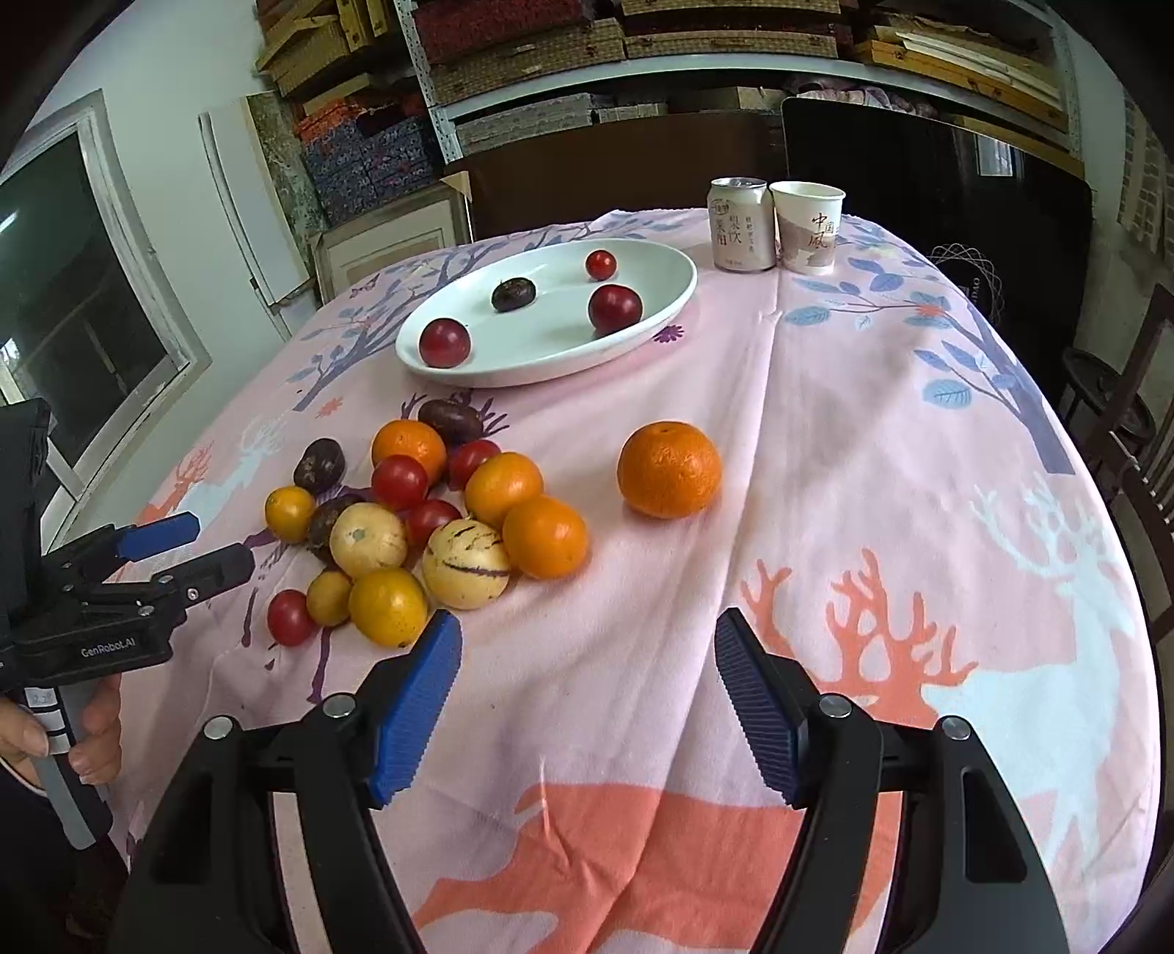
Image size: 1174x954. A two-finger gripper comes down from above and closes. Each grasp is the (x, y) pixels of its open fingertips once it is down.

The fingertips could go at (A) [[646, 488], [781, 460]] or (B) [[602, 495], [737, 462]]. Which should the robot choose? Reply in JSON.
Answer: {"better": "B", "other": "finger_hits_object"}

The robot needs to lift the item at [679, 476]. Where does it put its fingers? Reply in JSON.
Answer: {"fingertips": [[611, 527], [736, 461]]}

